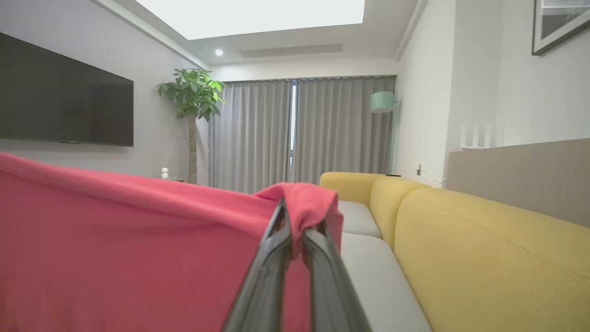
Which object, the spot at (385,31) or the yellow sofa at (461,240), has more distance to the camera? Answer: The spot at (385,31).
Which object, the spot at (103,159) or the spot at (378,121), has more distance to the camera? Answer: The spot at (378,121).
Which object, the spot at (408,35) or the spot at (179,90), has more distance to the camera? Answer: The spot at (179,90).
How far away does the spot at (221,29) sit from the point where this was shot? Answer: 2.71 m.
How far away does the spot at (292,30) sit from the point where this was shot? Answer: 2.75 m.
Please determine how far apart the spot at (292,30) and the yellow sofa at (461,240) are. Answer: 3.00 m.
